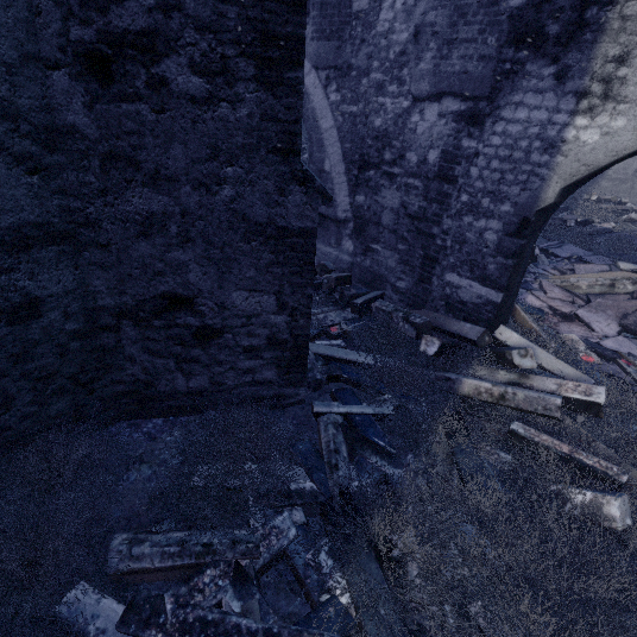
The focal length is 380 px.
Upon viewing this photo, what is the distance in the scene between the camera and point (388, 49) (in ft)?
14.0

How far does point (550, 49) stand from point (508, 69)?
0.37 m

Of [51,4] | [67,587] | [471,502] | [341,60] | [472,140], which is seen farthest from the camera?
[341,60]

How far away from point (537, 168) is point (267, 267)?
9.35 feet

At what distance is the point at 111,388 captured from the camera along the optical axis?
335 cm

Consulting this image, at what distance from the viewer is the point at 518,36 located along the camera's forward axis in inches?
135

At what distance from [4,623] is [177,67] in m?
3.23

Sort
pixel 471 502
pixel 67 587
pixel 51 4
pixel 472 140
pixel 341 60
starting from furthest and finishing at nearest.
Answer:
1. pixel 341 60
2. pixel 472 140
3. pixel 471 502
4. pixel 67 587
5. pixel 51 4

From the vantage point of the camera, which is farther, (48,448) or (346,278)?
(346,278)

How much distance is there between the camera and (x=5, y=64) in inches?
77.8

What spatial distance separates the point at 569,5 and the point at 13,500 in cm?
572

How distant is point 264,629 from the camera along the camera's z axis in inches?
87.3

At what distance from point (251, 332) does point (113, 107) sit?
188 cm

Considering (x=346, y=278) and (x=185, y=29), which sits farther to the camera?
(x=346, y=278)

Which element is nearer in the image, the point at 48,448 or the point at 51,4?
the point at 51,4

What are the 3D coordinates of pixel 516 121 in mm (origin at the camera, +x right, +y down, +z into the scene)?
(1964, -1957, 3673)

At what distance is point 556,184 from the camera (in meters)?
3.59

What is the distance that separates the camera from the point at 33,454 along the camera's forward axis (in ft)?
9.33

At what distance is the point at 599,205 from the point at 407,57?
12978mm

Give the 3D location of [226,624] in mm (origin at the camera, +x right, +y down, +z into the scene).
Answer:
(-514, 1702, 2216)

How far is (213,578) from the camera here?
2399 mm

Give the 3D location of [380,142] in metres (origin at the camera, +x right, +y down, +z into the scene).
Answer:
(0.80, -2.26, 4.74)

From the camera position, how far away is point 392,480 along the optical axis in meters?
3.14
